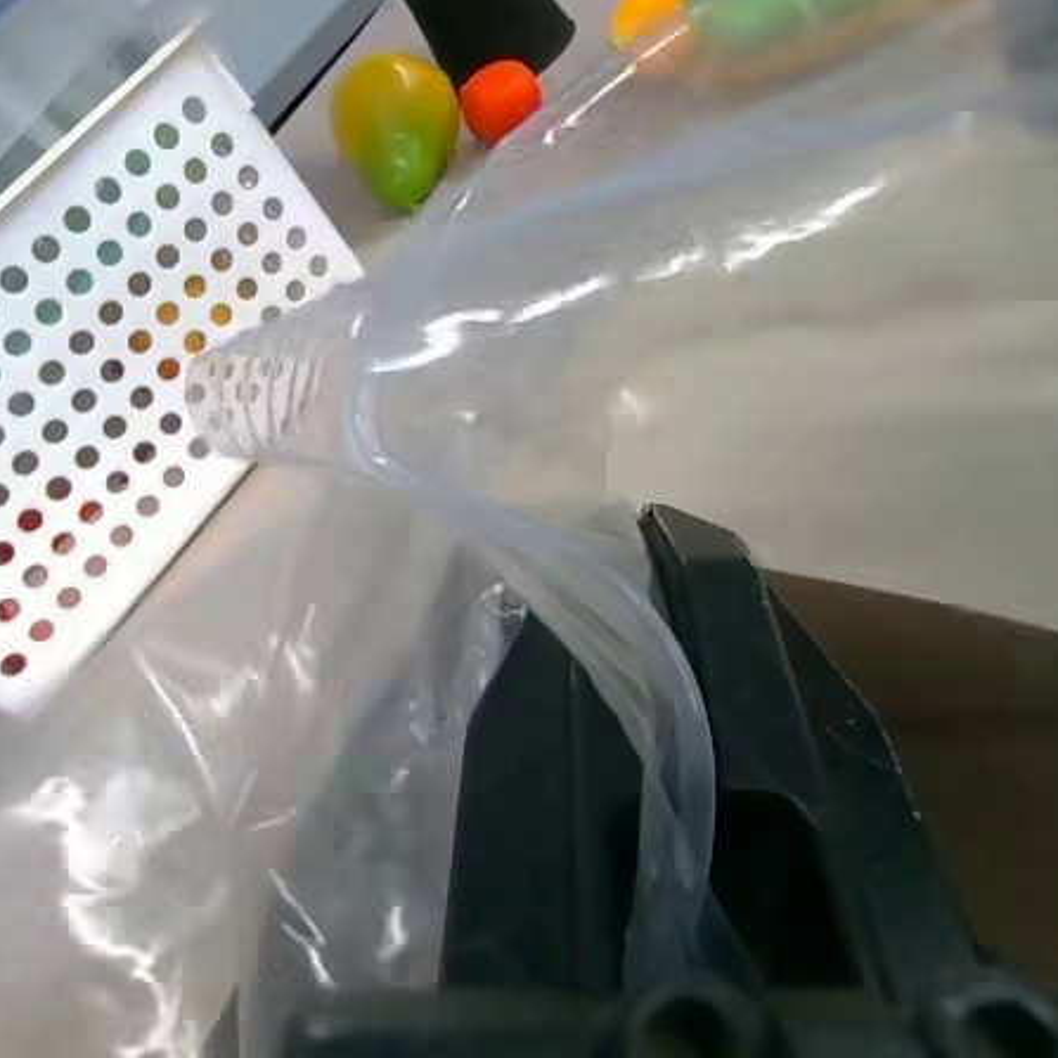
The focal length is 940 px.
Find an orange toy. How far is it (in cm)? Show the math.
Position in the image: (500, 98)
Edge pixels: (467, 123), (531, 71)
Size in the image = sqrt((531 - 467)^2 + (123 - 71)^2) = 82 px
Actual size ≈ 4.1 cm
Depth = focal length * actual size / size in the image = 940 * 4.1 / 82 = 47.0 cm
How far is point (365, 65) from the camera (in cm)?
47.3
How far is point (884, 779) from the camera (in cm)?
6.1
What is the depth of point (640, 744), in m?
0.065
